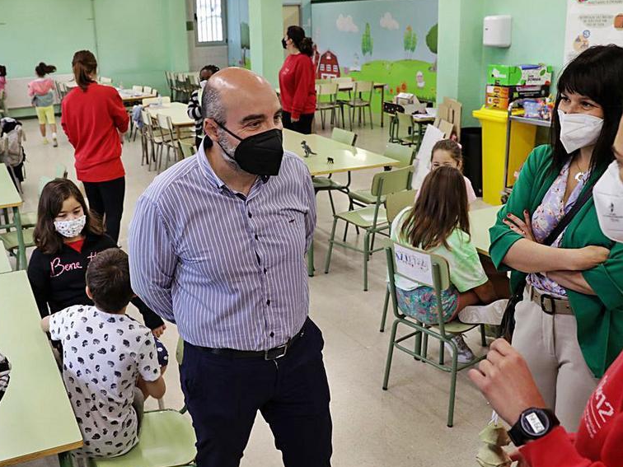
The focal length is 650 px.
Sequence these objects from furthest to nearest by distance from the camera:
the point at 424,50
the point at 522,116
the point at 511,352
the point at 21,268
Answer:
the point at 424,50 → the point at 522,116 → the point at 21,268 → the point at 511,352

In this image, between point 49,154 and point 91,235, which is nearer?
point 91,235

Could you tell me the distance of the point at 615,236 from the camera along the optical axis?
1.18 metres

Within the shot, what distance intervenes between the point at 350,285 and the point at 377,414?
172 cm

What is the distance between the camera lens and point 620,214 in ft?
3.62

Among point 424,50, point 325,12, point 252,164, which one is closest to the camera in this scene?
point 252,164

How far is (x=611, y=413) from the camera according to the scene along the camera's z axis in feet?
3.42

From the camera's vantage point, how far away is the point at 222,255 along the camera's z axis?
189cm

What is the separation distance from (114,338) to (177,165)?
68 cm

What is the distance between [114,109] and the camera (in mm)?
4788

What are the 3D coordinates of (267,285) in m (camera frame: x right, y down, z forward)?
(-0.13, 0.15, 1.94)

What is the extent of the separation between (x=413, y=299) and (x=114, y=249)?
63.7 inches

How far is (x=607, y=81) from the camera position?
1912mm

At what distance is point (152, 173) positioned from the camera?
8947 millimetres

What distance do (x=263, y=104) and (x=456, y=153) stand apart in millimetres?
2292

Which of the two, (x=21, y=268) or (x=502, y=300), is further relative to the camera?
(x=21, y=268)

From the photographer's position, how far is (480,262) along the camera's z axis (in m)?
3.55

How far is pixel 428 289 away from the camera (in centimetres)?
334

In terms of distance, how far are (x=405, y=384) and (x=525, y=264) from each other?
1784mm

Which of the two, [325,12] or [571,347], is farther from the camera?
[325,12]

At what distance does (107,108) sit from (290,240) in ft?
10.6

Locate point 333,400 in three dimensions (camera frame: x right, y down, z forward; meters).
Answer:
(0.11, 0.89, 3.52)

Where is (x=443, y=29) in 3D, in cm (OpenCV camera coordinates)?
(146, -228, 737)
